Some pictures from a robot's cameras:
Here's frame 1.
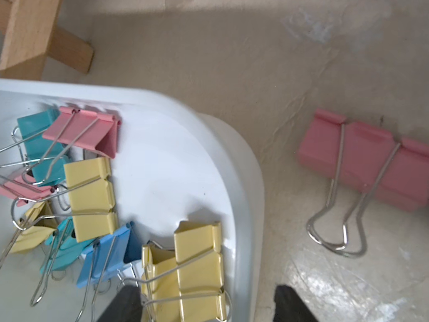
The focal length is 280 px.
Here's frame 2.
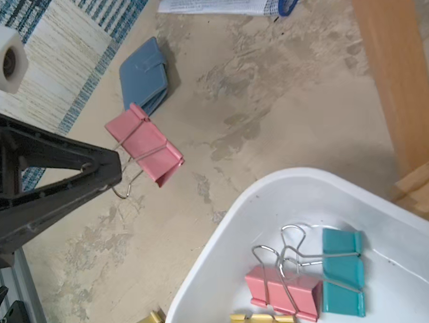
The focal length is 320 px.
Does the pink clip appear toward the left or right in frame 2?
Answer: right
